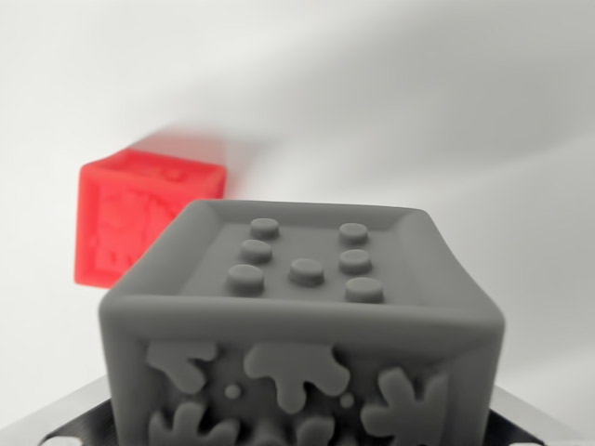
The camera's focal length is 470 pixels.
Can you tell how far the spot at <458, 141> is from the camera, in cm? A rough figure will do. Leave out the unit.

25

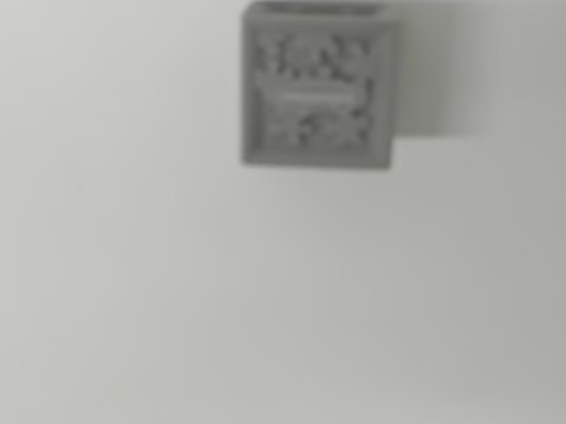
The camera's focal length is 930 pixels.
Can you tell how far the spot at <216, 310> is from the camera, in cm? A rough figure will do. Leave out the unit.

41

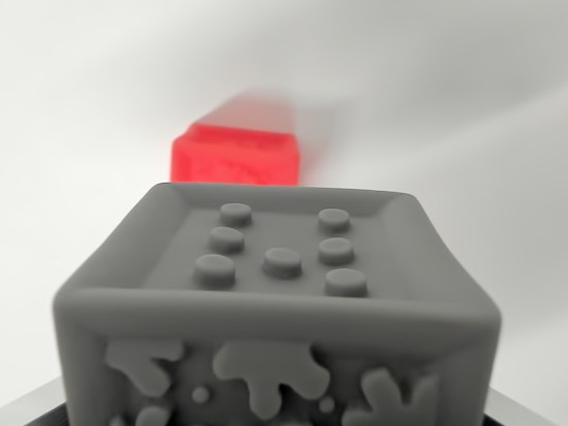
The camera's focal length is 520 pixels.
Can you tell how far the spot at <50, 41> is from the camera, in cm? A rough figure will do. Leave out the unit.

25

